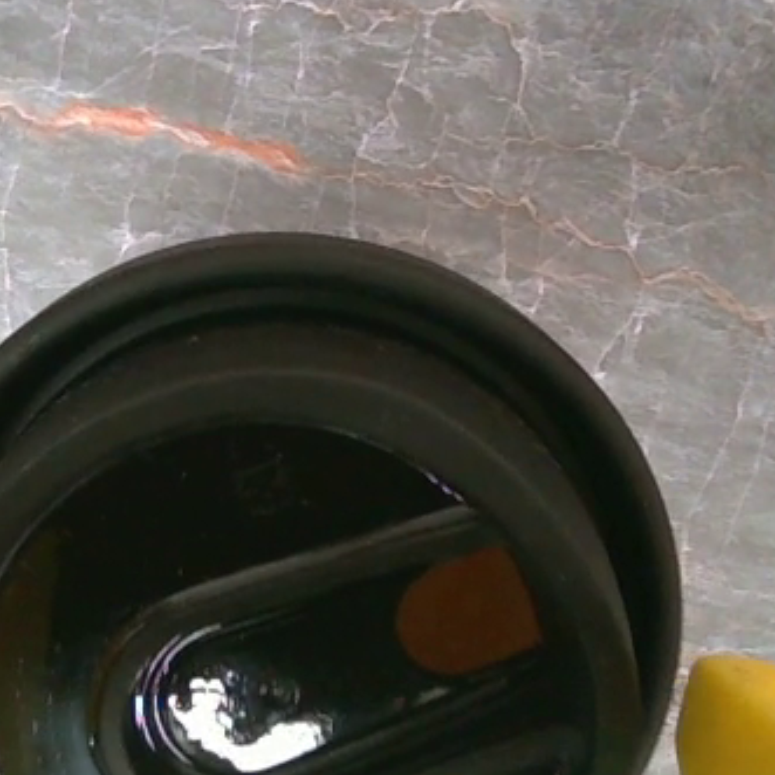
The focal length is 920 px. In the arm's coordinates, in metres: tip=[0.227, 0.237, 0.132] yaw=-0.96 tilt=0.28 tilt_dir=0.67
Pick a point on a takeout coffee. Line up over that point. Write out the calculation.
Takeout coffee: at (284, 598)
Going straight down, the gripper lands at: (308, 697)
Error right in the image ~ -0.002 m
Error up in the image ~ 0.011 m
Image right, in the arm's axes = (cos(yaw), sin(yaw)) = (cos(-0.96), sin(-0.96)) = (0.574, -0.819)
Image up, in the arm's axes = (-sin(yaw), cos(yaw)) = (0.819, 0.574)
Move = error right * image right + error up * image up = -0.002 * (0.574, -0.819) + 0.011 * (0.819, 0.574) = (0.008, 0.008) m
New position = tip + move = (0.227, 0.237) + (0.008, 0.008) = (0.235, 0.245) m
Length of the move = sqrt(0.008**2 + 0.008**2) = 0.011 m
Lined up before moving (within 0.02 m)? 0.011 < 0.02, so yes
